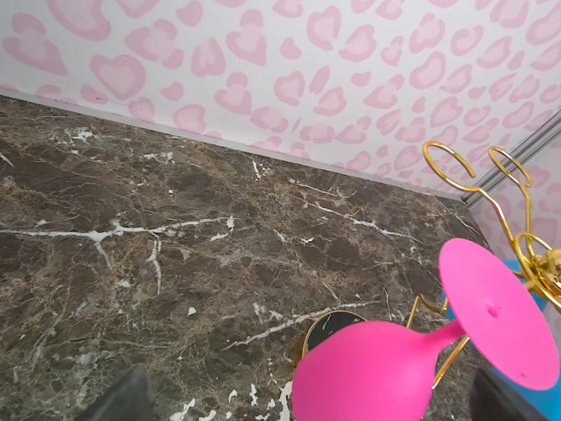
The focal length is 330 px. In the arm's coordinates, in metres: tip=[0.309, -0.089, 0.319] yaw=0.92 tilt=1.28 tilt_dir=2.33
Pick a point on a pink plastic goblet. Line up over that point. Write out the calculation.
Pink plastic goblet: at (364, 379)
Going straight down, the gripper lands: below the image
Offset right in the image ≈ 0.096 m
Offset up in the image ≈ 0.043 m
Image right, in the arm's axes = (cos(yaw), sin(yaw)) = (cos(0.92), sin(0.92)) = (0.606, 0.796)
Image up, in the arm's axes = (-sin(yaw), cos(yaw)) = (-0.796, 0.606)
Move = offset right * image right + offset up * image up = 0.096 * (0.606, 0.796) + 0.043 * (-0.796, 0.606) = (0.024, 0.102) m
Goal = tip + move = (0.309, -0.089) + (0.024, 0.102) = (0.333, 0.013) m
Length of the move = sqrt(0.024^2 + 0.102^2) = 0.105 m
Lined up already (within 0.02 m)? 0.105 >= 0.02, so no
